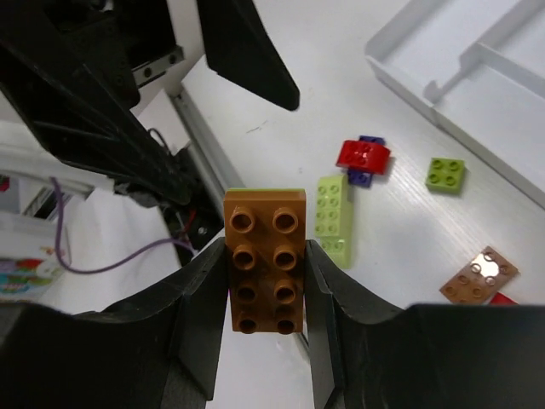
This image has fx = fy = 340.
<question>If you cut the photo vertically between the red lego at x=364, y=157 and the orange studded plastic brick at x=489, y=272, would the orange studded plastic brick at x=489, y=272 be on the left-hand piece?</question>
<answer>No.</answer>
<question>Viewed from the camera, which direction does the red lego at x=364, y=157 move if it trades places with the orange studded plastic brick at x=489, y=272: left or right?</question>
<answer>Right.</answer>
